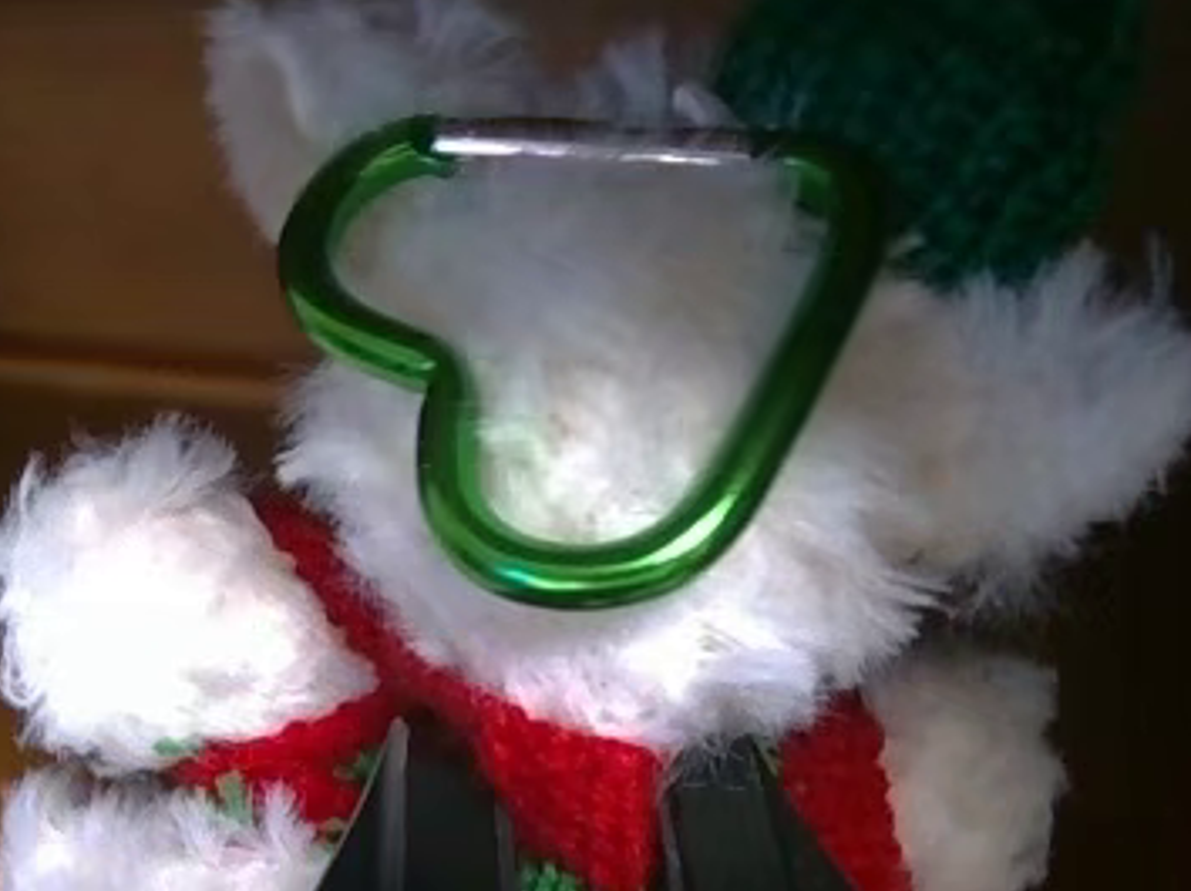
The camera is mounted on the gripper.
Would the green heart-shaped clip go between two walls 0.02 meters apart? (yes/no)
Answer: No
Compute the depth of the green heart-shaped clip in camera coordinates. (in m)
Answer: ~0.081 meters
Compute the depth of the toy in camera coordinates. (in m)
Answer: ~0.102 meters
